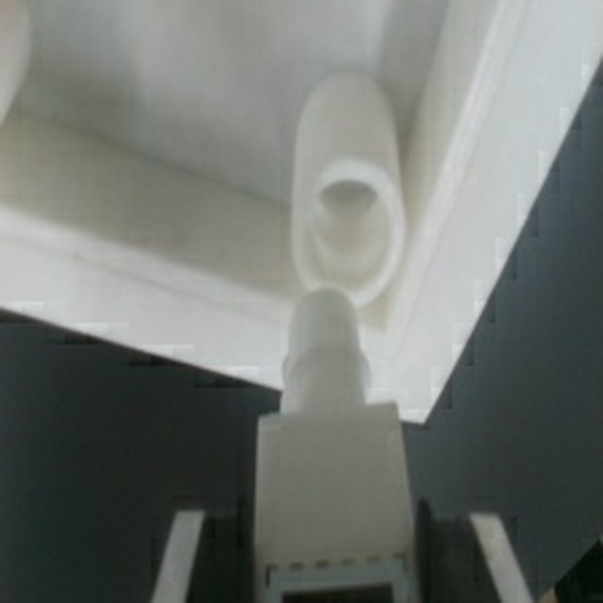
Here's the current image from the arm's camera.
[request] distance camera the surface at (405,125)
A. 134mm B. 254mm
[reply] A. 134mm
[request] distance camera the surface at (227,477)
A. 121mm B. 237mm C. 463mm
[reply] B. 237mm
[request] distance camera the surface at (461,238)
A. 171mm B. 245mm C. 84mm D. 120mm
[reply] D. 120mm
[request] distance camera the surface at (286,125)
A. 135mm B. 271mm C. 67mm D. 544mm
[reply] A. 135mm
[request] distance camera the surface at (224,208)
A. 80mm B. 140mm
[reply] B. 140mm
[request] distance camera the surface at (127,273)
A. 37mm B. 241mm C. 69mm D. 129mm
[reply] D. 129mm
[request] is the surface at (230,450) closer than 100mm to the camera
A. Yes B. No
[reply] B. No
[request] what's the real distance the surface at (461,238) to the surface at (286,125)
A. 56mm B. 27mm
[reply] A. 56mm
